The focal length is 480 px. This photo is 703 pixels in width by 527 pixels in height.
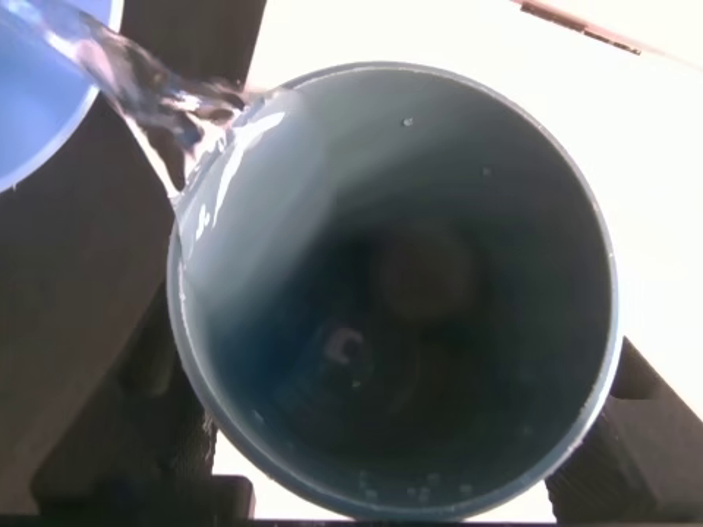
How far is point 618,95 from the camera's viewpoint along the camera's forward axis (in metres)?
0.352

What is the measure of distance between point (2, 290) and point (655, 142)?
0.429m

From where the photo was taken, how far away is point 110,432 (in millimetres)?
72

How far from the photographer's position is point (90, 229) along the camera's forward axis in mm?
271

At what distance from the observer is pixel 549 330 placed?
9.2 cm

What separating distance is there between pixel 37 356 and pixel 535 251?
29.2cm

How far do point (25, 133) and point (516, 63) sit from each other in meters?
0.335

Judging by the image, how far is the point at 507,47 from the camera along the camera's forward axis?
34.7cm

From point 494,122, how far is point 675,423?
0.189ft

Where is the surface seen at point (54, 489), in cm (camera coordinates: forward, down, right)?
(6.4, 3.2, -4.1)

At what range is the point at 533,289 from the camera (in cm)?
9.8

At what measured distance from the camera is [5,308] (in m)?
0.234

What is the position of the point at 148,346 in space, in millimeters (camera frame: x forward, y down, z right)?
(86, 15, -37)

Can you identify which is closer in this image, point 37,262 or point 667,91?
point 37,262

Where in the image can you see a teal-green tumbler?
(396, 293)

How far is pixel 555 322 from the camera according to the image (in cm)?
9.0

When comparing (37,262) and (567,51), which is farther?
(567,51)

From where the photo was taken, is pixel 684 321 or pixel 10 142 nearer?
pixel 10 142
